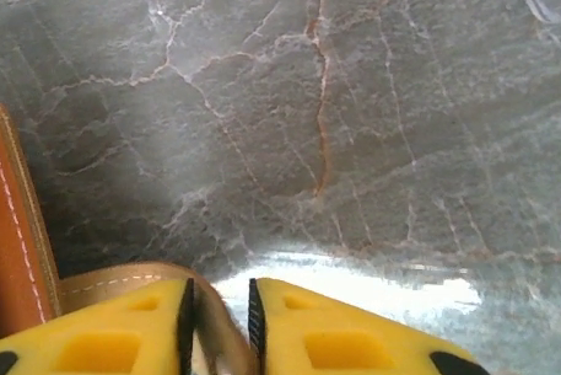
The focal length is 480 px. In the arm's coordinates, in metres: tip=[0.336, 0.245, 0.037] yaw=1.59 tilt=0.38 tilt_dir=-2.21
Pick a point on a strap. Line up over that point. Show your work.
Strap: at (222, 359)
Spot straight below the gripper: (247, 253)
Offset right in the picture ≈ 0.001 m
Offset up in the picture ≈ -0.011 m
Picture right, in the arm's axes = (cos(yaw), sin(yaw)) = (cos(1.59), sin(1.59)) = (-0.019, 1.000)
Picture up, in the arm's axes = (-sin(yaw), cos(yaw)) = (-1.000, -0.019)
Move = offset right · picture right + offset up · picture up = 0.001 · (-0.019, 1.000) + (-0.011) · (-1.000, -0.019) = (0.011, 0.001) m
Target = tip + move = (0.336, 0.245) + (0.011, 0.001) = (0.347, 0.246) m
Length of the move = √(0.011² + 0.001²) = 0.011 m
Lined up before the move (within 0.02 m)? 0.011 < 0.02, so yes
